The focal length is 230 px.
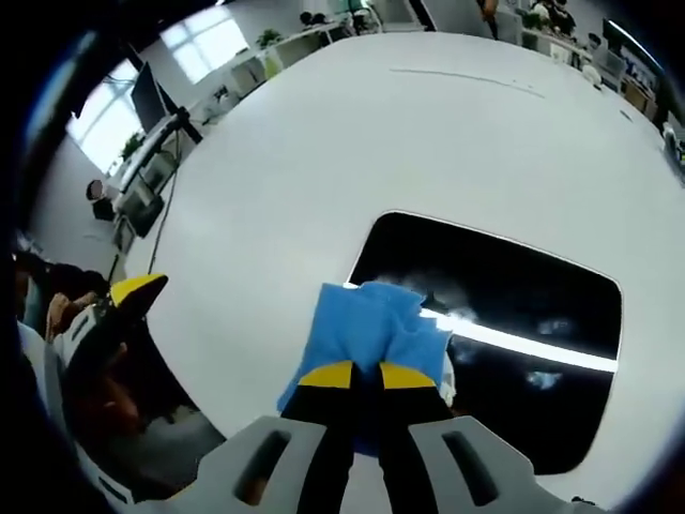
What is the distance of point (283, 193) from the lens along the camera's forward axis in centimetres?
22.3

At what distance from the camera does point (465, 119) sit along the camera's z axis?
0.21 m

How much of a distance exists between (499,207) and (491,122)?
13.9 cm

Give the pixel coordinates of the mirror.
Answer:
(514, 321)

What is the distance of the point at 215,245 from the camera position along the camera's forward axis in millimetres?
222

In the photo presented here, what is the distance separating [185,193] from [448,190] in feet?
1.39

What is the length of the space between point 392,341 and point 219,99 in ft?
16.55

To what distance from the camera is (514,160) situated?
0.17 metres

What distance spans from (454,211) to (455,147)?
85 millimetres

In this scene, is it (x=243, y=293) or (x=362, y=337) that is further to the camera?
(x=243, y=293)

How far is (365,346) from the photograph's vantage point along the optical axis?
10.8 cm

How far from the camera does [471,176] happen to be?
17.3cm

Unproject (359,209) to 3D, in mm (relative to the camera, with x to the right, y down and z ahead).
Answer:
(3, -44, 187)

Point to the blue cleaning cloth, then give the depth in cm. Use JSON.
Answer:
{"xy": [364, 321], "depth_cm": 11.3}

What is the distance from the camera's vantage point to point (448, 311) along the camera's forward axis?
0.429 ft

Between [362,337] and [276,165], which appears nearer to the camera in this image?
[362,337]

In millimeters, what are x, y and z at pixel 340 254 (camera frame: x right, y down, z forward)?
(-11, -6, 173)

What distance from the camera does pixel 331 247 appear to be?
17.8cm

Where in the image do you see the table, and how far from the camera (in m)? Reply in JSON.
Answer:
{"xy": [321, 139], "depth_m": 0.249}

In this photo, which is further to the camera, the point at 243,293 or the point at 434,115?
the point at 434,115
